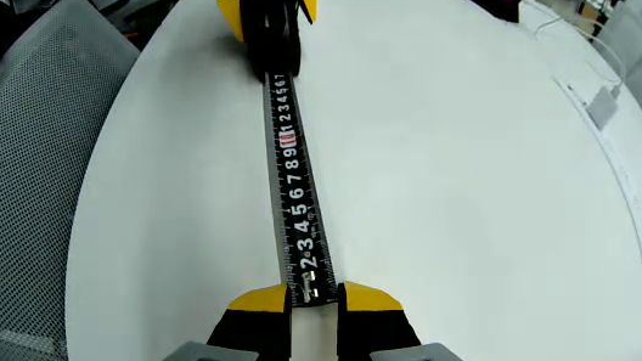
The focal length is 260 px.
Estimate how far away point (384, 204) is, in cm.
14.8
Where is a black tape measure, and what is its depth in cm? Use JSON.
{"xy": [310, 280], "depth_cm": 11.6}
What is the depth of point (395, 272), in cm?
12.5
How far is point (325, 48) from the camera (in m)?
0.25
